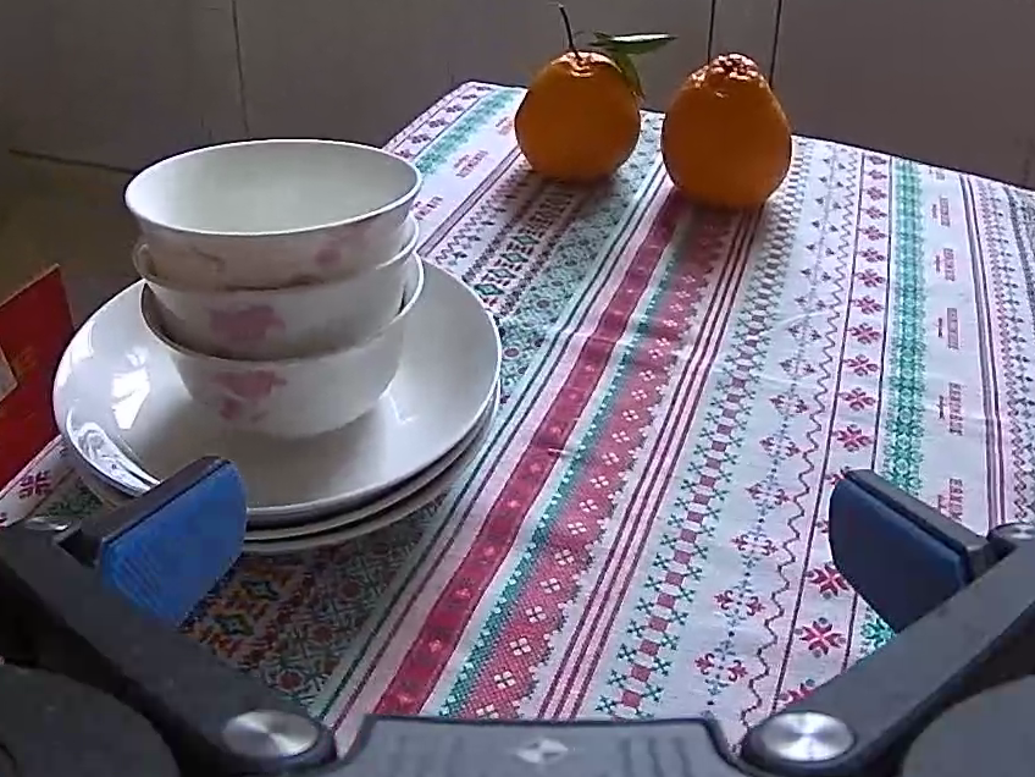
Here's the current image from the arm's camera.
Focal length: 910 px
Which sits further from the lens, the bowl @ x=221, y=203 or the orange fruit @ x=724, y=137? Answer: My answer is the orange fruit.
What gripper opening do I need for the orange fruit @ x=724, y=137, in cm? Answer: Just about 7.8 centimetres.
